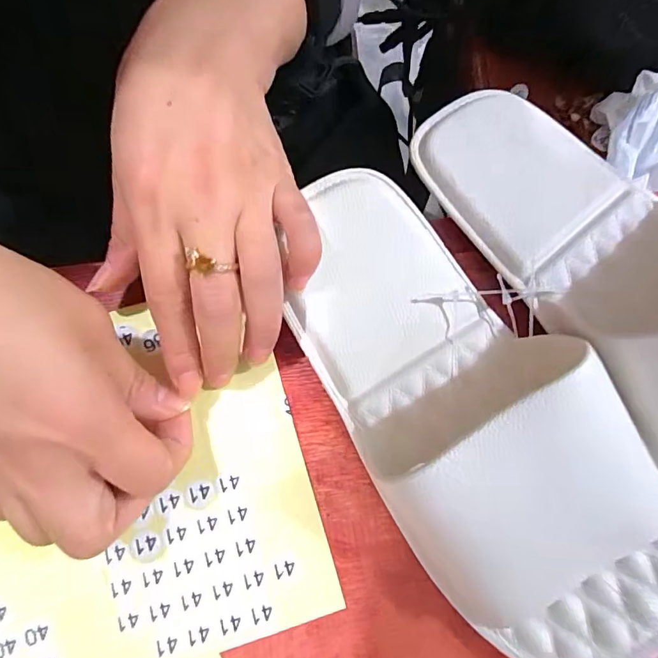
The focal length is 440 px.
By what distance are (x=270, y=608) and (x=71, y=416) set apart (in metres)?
0.117

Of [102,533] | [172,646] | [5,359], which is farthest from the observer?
[172,646]

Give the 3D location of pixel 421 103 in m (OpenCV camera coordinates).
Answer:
(0.089, -0.216, 0.420)

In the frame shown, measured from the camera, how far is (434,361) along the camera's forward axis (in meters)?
0.192

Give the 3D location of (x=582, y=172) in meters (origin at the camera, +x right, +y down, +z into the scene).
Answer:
(0.124, -0.076, 0.208)

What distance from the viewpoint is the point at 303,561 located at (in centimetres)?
19.2

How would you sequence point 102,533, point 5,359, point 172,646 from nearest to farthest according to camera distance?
point 5,359, point 102,533, point 172,646

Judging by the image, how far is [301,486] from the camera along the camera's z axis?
197mm

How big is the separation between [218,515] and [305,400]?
6.3cm

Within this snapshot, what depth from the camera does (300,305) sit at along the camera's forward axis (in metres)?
0.198

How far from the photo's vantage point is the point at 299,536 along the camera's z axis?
19.4 cm

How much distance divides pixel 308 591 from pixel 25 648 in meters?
0.120

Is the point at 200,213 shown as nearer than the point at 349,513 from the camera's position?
Yes

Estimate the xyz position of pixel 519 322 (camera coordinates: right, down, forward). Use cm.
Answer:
(8.4, -0.3, 18.9)

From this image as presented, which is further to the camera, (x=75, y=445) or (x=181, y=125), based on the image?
(x=181, y=125)

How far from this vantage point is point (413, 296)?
0.198 meters

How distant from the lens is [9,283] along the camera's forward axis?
0.462ft

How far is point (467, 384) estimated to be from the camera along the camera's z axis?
7.51 inches

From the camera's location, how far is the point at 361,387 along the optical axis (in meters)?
0.194

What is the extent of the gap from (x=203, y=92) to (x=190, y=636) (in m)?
0.222

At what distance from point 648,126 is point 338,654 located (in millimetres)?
321

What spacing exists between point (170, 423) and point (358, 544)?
9.7cm

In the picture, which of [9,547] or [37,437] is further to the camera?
[9,547]
